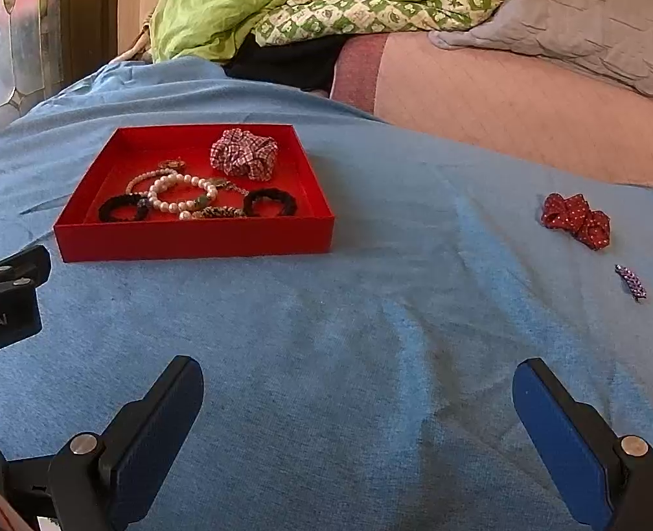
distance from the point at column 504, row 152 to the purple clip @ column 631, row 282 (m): 0.41
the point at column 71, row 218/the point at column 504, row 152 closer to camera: point at column 71, row 218
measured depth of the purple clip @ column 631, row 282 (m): 0.33
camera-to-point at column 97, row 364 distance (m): 0.22
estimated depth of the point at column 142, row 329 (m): 0.25
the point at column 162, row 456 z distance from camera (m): 0.08
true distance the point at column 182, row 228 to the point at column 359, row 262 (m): 0.15
